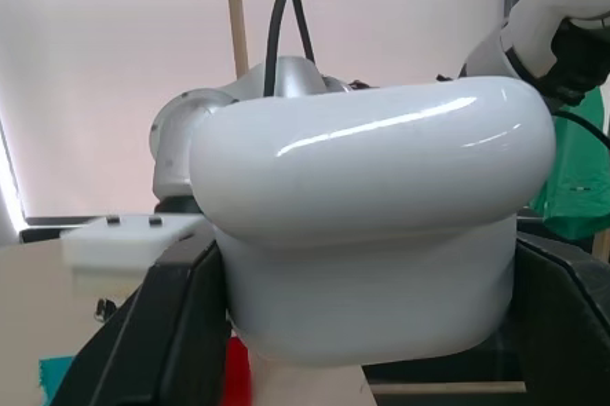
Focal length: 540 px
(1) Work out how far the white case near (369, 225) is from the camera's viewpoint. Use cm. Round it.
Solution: about 8 centimeters
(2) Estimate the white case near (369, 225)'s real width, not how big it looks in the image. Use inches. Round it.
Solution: about 2 inches
